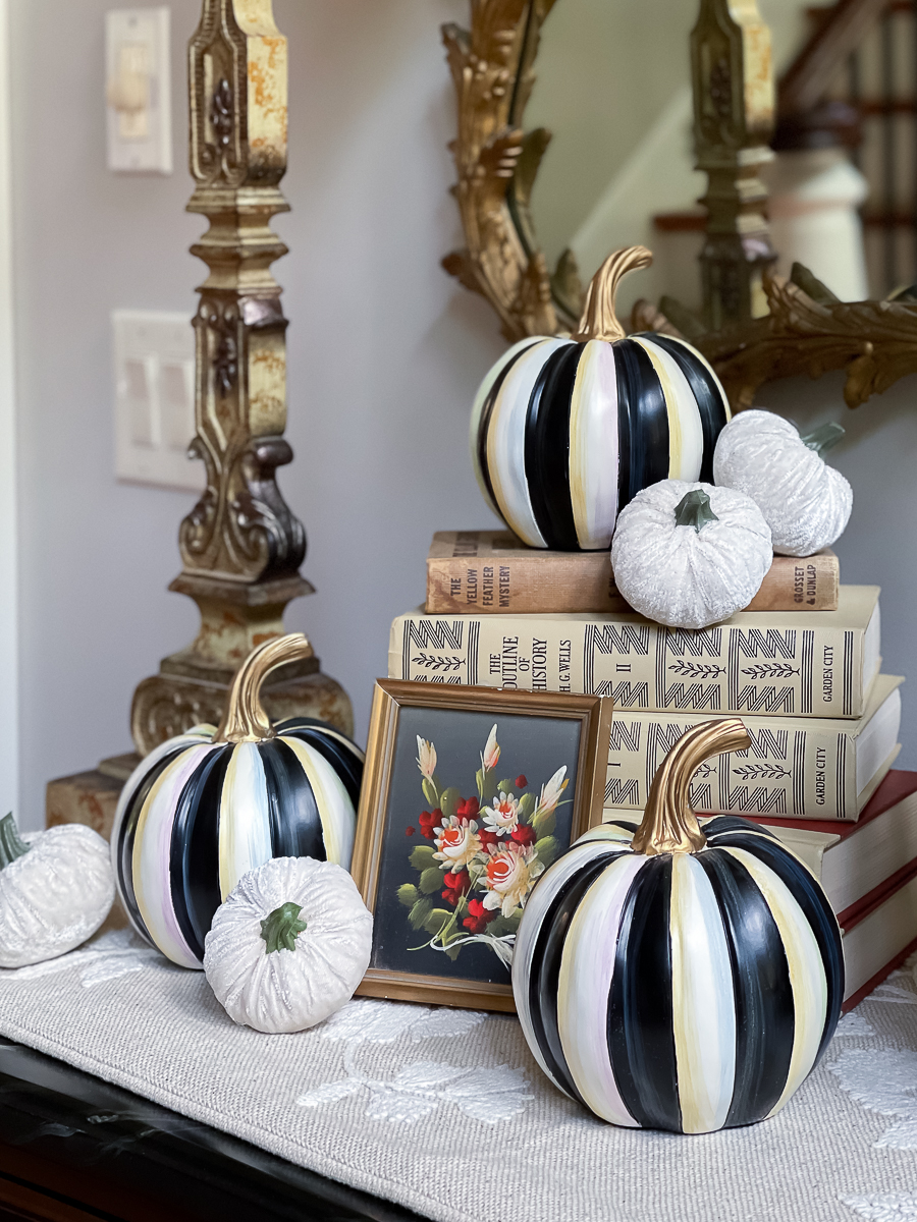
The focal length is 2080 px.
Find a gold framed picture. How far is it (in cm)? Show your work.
Position in the image: (466, 829)
Edges: (408, 1000), (515, 691)
Size in pixels = sqrt((515 - 408)^2 + (1000 - 691)^2) = 327 px
Physical size: about 13.9 cm
Distance = focal length * physical size / size in pixels = 2080 * 13.9 / 327 = 88.4 cm
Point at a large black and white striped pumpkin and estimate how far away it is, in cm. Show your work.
Position in the image: (678, 964)
Edges: (670, 1129), (699, 726)
Size in pixels = sqrt((699 - 670)^2 + (1129 - 726)^2) = 404 px
Physical size: about 15.0 cm
Distance = focal length * physical size / size in pixels = 2080 * 15.0 / 404 = 77.2 cm
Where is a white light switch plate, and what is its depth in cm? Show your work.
Position in the image: (155, 399)
Edges: (148, 312), (163, 485)
Size in pixels = sqrt((163 - 148)^2 + (485 - 312)^2) = 174 px
Physical size: about 11.7 cm
Distance = focal length * physical size / size in pixels = 2080 * 11.7 / 174 = 139.9 cm
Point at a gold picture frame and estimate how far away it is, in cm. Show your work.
Position in the image: (383, 796)
Edges: (380, 995), (507, 691)
Size in pixels = sqrt((507 - 380)^2 + (995 - 691)^2) = 329 px
Physical size: about 14.0 cm
Distance = focal length * physical size / size in pixels = 2080 * 14.0 / 329 = 88.5 cm
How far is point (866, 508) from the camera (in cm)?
105.5
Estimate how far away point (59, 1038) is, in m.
0.857
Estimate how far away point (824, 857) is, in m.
0.849
